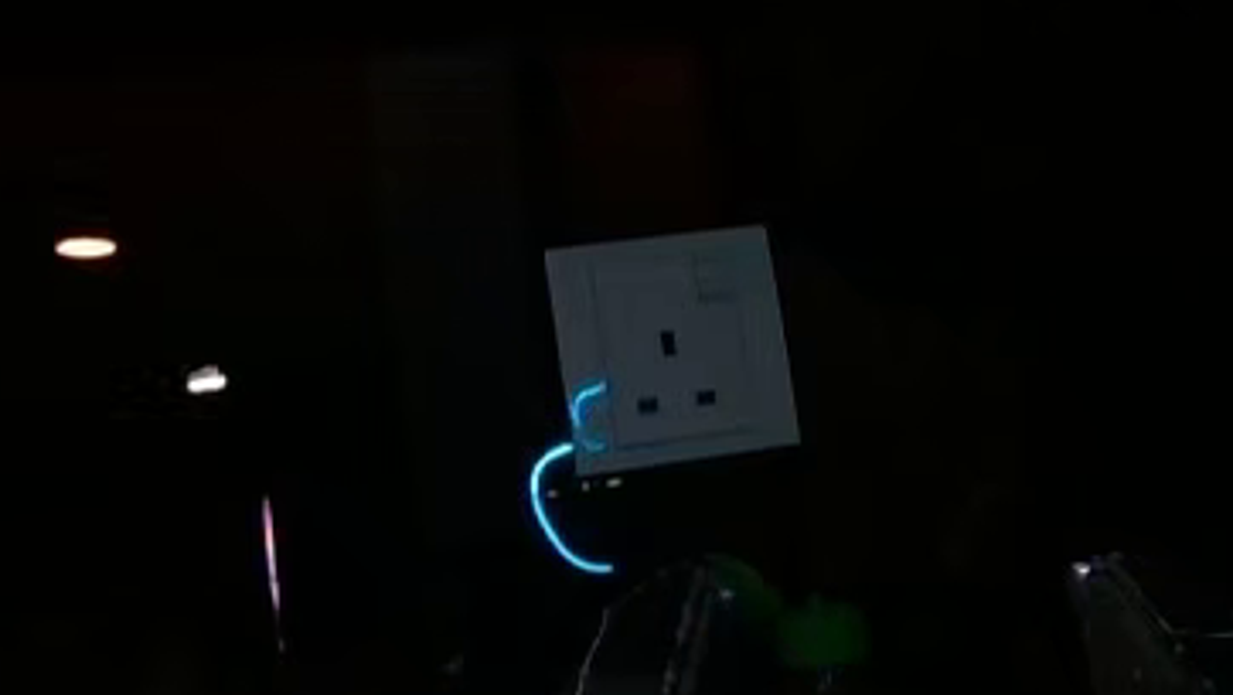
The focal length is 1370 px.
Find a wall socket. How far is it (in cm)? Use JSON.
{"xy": [669, 325], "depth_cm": 51.3}
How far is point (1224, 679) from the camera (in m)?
0.084
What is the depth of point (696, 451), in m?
0.510
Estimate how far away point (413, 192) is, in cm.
51.1
